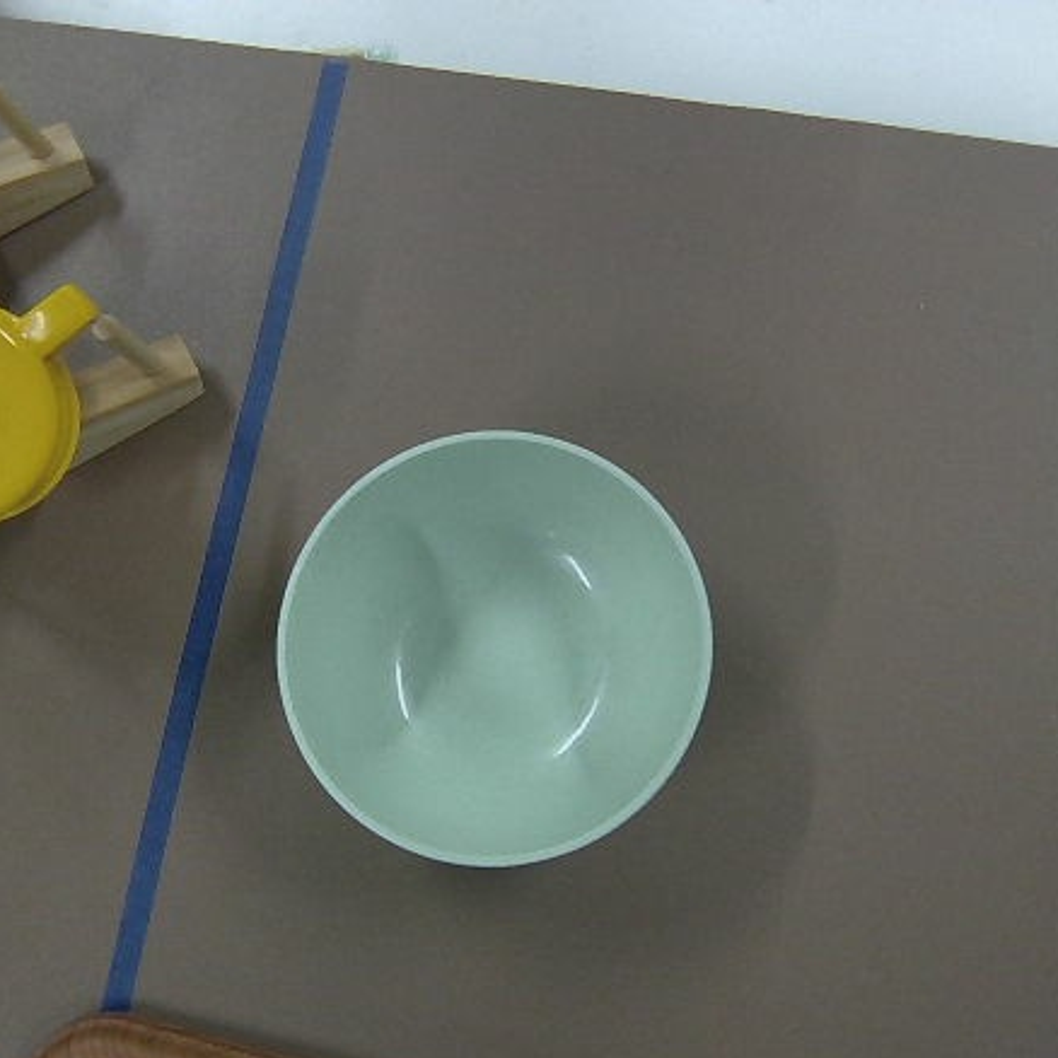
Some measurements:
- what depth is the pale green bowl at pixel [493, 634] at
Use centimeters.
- That's 39.3cm.
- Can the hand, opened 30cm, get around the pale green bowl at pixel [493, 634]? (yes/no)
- Yes.
